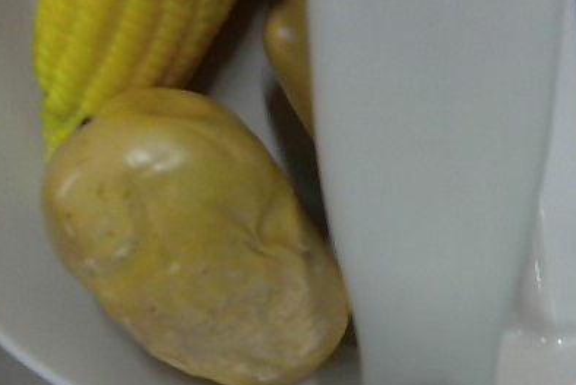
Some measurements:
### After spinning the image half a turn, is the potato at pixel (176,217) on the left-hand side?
no

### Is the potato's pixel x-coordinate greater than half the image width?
no

